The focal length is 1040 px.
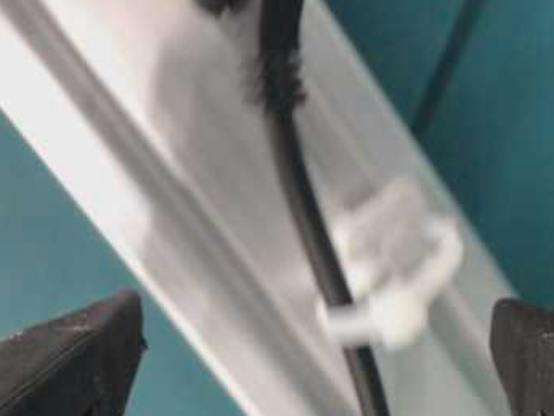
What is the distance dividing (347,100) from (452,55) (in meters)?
0.042

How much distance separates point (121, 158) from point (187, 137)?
0.045 ft

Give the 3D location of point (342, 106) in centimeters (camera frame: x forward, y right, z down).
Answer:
(21.0, 1.3, -2.0)

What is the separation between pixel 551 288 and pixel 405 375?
0.168 ft

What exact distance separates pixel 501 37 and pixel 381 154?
5.0 cm

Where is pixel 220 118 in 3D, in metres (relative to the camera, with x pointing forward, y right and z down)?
(0.214, -0.011, -0.018)

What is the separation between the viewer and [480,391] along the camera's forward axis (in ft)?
0.751

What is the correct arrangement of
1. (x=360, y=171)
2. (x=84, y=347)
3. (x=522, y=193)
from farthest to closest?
(x=522, y=193)
(x=360, y=171)
(x=84, y=347)

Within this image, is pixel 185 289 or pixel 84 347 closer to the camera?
pixel 84 347

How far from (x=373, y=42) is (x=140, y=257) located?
0.235ft

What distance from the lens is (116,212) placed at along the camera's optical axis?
0.703 feet

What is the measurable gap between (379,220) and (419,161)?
0.058ft

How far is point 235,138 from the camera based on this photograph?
0.706 feet

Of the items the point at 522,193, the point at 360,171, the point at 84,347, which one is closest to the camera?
the point at 84,347

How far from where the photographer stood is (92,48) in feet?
0.681

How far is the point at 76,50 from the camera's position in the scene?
0.680 feet

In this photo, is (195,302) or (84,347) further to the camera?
(195,302)

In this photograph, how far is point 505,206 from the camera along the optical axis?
0.248m

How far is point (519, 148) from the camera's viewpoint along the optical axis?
246 millimetres

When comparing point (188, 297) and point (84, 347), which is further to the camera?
point (188, 297)

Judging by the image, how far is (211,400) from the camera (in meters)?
0.246

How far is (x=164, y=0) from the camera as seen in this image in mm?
207

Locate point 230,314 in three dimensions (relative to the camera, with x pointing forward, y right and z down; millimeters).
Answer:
(223, -10, 23)
